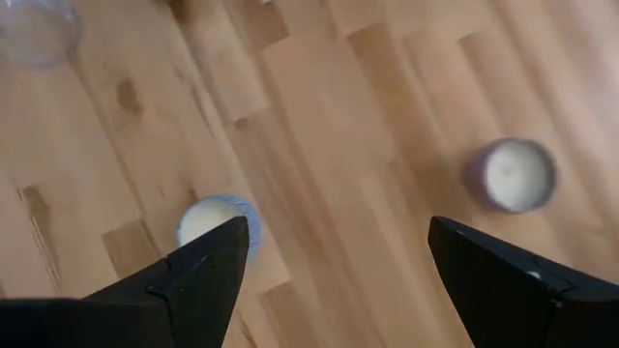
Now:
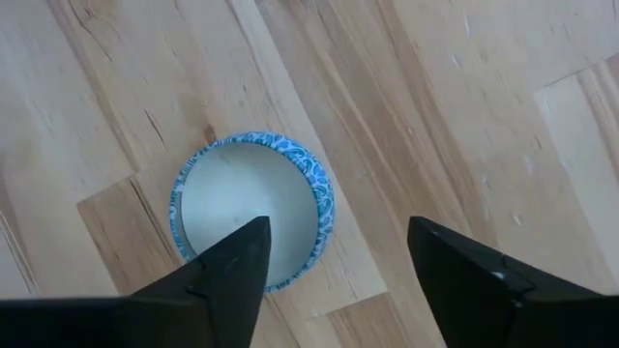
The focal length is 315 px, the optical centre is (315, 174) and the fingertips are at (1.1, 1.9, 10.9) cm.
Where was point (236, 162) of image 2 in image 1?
[212, 210]
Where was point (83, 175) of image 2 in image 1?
[108, 216]
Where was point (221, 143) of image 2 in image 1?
[203, 200]
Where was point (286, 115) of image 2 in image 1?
[237, 184]
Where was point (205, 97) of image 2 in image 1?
[191, 172]
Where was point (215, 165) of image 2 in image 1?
[202, 211]
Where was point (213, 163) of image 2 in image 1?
[201, 210]
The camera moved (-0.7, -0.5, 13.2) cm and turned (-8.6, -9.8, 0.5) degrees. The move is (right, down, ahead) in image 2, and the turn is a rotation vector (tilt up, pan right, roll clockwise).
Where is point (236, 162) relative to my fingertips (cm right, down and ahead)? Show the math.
In image 1: (212, 210)
Lens distortion: small
With the camera's turn undone = (212, 210) rotated by (8.6, 9.8, -0.5) degrees = (270, 163)
Parallax in x = 270 − 236 = 34 px
Pixels from centre = 270 − 315 = -45 px
Depth = (focal length × move right − pixels from centre × move ahead) / parallax = (315 × (-0.7) − (-45) × 13.2) / 34 = (-220.5 − (-594)) / 34 = 373.5 / 34 = 11.0 cm
Right of the camera = (x − centre x) × depth / focal length = (236 − 315) × 11.0 / 315 = -2.8 cm
Down from the camera = (y − centre y) × depth / focal length = (162 − 174) × 11.0 / 315 = -0.4 cm
From the fingertips = (right, down, depth) − fingertips = (-2.8, -0.4, 11.0) − (1.1, 1.9, 10.9) = (-3.9, -2.3, 0.1) cm
Is that point where the fingertips would close? no
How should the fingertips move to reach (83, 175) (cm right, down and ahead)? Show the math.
In image 1: (108, 216)
Lens distortion: small
With the camera's turn undone = (108, 216) rotated by (8.6, 9.8, -0.5) degrees = (179, 168)
Parallax in x = 179 − 83 = 96 px
Pixels from centre = 179 − 315 = -136 px
Depth = (focal length × move right − pixels from centre × move ahead) / parallax = (315 × (-0.7) − (-136) × 13.2) / 96 = (-220.5 − (-1795.2)) / 96 = 1574.7 / 96 = 16.4 cm
Right of the camera ≈ -12.2 cm
Down from the camera ≈ 0.1 cm
From the fingertips = (right, down, depth) − fingertips = (-12.2, 0.1, 16.4) − (1.1, 1.9, 10.9) = (-13.3, -1.8, 5.5) cm
Is that point where the fingertips would close? no
